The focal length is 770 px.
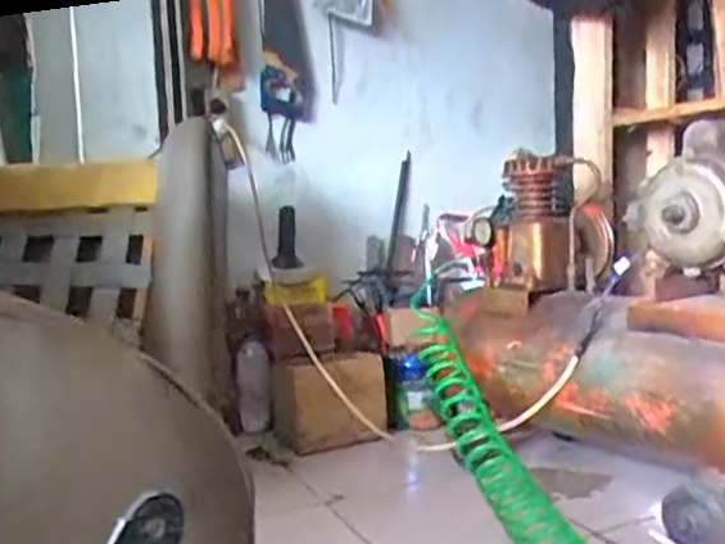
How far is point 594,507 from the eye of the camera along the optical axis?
1.20 m

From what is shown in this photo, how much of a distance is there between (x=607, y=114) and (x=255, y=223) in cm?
77.3

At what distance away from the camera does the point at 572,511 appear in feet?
3.97

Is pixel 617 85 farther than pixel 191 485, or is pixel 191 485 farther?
pixel 617 85

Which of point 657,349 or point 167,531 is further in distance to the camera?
point 657,349

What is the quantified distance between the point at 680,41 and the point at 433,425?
0.92 m

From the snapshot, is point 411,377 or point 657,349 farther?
point 411,377

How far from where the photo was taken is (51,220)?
53.97 inches

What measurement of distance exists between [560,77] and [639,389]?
2.664 ft

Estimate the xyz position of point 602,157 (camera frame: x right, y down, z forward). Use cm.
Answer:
(45.0, -21.6, 144.7)

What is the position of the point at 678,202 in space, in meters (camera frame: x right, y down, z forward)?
(0.410, -0.091, 1.004)

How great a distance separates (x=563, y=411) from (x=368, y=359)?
1.579 ft

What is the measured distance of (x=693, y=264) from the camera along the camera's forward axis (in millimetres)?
1005

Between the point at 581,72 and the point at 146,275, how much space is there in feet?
3.06

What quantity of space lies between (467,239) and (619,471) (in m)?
0.76

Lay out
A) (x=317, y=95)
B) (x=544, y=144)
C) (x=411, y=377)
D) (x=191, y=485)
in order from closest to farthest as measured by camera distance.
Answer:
(x=191, y=485) → (x=411, y=377) → (x=317, y=95) → (x=544, y=144)

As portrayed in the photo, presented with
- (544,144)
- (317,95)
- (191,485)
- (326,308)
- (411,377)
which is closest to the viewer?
(191,485)

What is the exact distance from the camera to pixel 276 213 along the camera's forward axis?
1774 millimetres

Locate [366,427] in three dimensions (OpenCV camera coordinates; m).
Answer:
(0.008, 0.324, 1.592)

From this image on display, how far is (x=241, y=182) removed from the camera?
66.42 inches

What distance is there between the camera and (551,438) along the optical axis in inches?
55.72

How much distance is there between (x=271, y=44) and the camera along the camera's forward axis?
1.97 meters

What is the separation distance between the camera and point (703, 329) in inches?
40.46
